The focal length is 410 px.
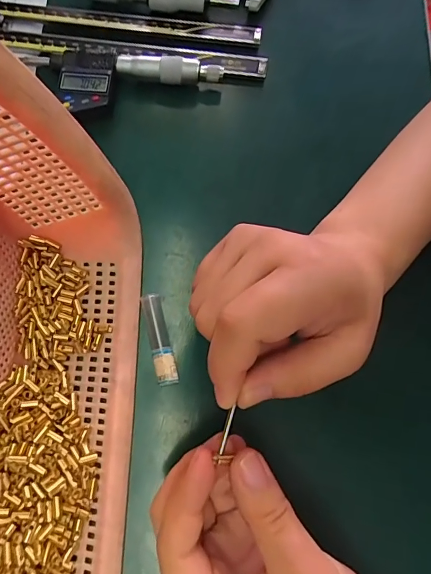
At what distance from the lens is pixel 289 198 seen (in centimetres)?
37.4

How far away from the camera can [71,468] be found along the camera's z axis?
8.66 inches

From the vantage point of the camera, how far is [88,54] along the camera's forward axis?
0.284 metres

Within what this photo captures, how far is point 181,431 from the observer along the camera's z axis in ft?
1.172

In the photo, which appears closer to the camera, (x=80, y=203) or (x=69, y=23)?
(x=80, y=203)

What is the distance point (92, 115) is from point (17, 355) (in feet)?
0.578

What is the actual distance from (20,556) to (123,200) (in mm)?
203

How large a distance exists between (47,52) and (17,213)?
15.1 centimetres

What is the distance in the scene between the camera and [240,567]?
0.186 meters

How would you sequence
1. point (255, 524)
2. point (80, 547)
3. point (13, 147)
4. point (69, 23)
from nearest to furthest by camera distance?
point (255, 524)
point (13, 147)
point (80, 547)
point (69, 23)

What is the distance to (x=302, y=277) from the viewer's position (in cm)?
15.7

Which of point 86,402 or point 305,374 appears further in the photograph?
point 86,402

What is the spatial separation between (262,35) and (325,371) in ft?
0.863

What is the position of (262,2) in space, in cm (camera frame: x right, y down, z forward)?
(3.2, -21.2, 31.0)

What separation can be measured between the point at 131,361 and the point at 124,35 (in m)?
0.244

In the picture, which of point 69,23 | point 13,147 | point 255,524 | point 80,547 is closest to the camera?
point 255,524

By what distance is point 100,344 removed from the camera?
24.4 cm

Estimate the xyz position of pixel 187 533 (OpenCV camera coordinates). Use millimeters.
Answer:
(-12, 95, 158)

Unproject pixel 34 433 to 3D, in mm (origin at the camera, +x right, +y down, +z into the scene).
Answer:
(-103, 83, 217)

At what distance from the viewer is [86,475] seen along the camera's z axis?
220 mm

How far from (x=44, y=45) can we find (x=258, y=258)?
0.263 m

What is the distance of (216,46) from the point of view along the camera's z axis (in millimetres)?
310

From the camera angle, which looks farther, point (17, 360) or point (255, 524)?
point (17, 360)
